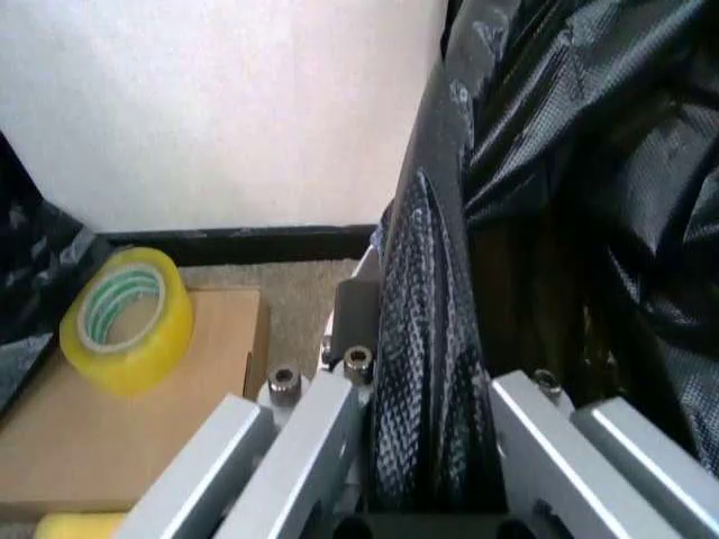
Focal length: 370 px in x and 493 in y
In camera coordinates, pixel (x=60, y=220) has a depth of 0.449 meters.
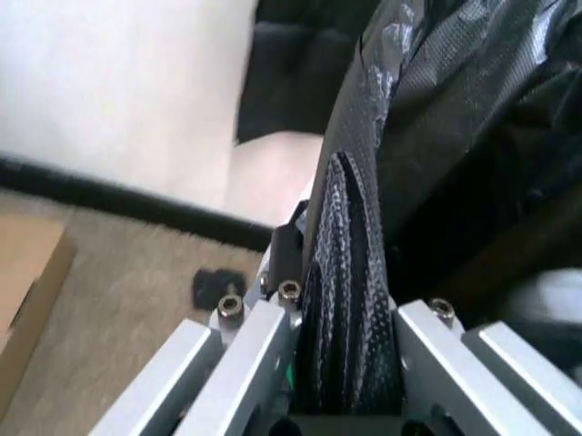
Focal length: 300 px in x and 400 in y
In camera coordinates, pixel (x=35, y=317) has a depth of 0.352 meters.
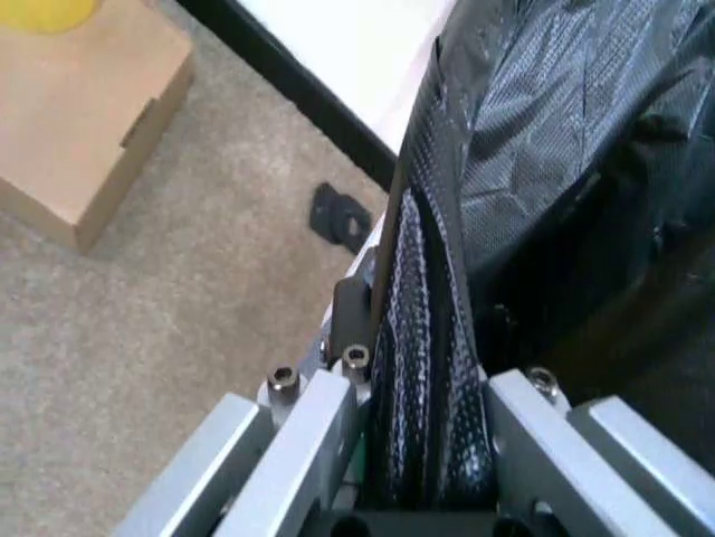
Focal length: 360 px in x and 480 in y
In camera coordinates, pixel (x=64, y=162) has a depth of 0.283 meters.
